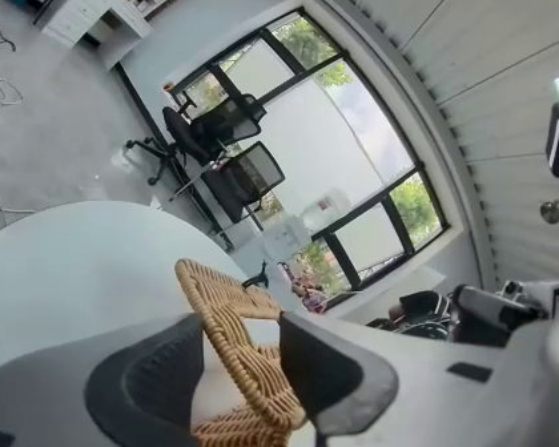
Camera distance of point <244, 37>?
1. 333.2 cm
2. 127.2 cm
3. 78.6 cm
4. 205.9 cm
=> 4
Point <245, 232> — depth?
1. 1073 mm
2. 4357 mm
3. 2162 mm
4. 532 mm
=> 3
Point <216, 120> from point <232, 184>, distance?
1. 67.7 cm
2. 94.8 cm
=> 1
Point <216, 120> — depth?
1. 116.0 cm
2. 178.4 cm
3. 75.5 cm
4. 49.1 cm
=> 2
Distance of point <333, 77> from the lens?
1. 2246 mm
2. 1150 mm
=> 1
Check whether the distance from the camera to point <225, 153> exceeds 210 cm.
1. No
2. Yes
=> 1
